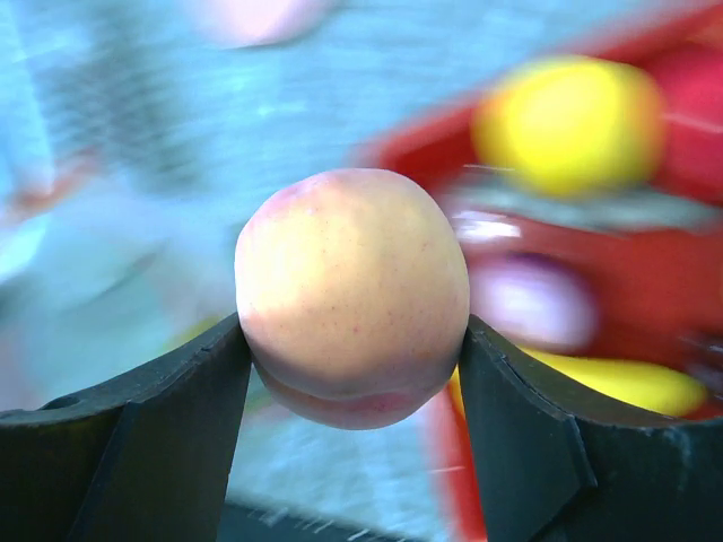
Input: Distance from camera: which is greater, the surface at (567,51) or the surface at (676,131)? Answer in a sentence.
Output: The surface at (567,51) is deeper.
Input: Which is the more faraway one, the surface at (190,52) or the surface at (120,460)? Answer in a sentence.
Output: The surface at (190,52) is further.
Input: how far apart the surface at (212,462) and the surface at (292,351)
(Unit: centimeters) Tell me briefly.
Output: Approximately 3.4 centimetres.
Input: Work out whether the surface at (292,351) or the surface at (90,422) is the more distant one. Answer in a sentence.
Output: The more distant is the surface at (292,351).
